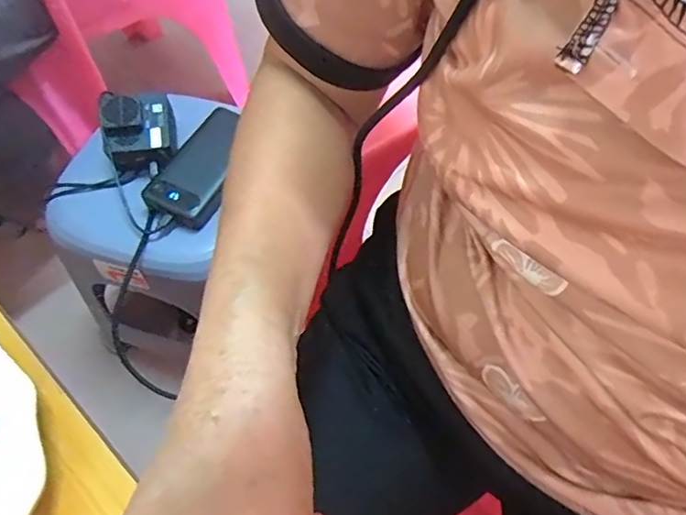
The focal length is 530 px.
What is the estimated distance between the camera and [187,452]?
17.2cm

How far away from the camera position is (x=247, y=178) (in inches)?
10.90

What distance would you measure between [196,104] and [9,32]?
0.226 m

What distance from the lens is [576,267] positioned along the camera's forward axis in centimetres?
20.5

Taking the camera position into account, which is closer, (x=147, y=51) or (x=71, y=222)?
(x=71, y=222)

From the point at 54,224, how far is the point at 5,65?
22.7 cm

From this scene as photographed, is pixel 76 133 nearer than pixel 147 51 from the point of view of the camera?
Yes

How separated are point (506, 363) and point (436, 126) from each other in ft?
0.402

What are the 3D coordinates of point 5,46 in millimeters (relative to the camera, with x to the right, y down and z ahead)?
(-405, -255, 664)

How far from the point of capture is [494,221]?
0.736 feet

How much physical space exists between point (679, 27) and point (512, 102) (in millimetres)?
69

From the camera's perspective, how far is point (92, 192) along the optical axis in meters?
0.627

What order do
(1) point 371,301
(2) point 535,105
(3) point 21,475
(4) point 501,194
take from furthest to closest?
(1) point 371,301
(3) point 21,475
(4) point 501,194
(2) point 535,105

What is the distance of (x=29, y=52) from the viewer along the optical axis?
2.291ft

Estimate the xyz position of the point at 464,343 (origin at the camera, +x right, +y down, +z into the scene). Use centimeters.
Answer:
(6.6, 4.6, 28.1)

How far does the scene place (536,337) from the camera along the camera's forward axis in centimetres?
24.9

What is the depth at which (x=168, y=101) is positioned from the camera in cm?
67.3

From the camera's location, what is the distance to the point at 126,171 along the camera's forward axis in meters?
0.628

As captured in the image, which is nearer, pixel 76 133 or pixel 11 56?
pixel 11 56

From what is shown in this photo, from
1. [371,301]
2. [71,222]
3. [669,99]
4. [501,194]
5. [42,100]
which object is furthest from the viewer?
[42,100]

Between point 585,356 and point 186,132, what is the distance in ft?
1.897

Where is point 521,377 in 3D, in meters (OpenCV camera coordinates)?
(0.087, 0.058, 0.251)

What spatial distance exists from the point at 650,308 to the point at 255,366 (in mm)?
146
